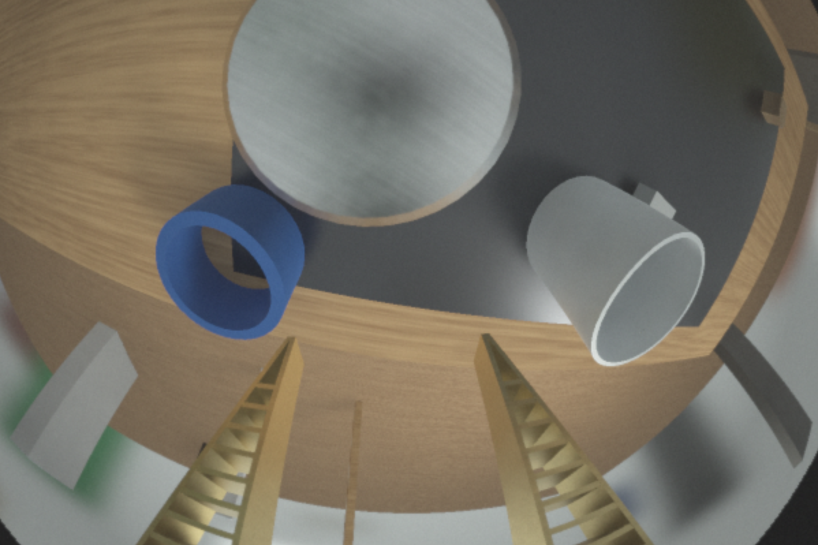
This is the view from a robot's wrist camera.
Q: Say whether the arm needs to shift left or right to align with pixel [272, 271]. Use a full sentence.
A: Aligning the TCP with pixel [272, 271] requires a shift to the left.
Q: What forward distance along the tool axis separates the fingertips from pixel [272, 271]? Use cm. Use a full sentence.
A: Ignoring sideways offset, pixel [272, 271] is ahead of the fingertips along the tool axis by 5.1 centimeters.
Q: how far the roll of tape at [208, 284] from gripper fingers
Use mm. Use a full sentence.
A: The roll of tape at [208, 284] is located 159 millimeters from the end effector's fingertips.
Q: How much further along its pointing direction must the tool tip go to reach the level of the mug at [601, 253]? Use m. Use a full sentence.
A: The forward offset of the mug at [601, 253] from the gripper's fingertips along the approach axis is 0.026 meters.
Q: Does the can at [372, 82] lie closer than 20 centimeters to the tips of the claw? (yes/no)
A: Yes
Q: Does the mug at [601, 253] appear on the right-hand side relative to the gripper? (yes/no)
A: Yes
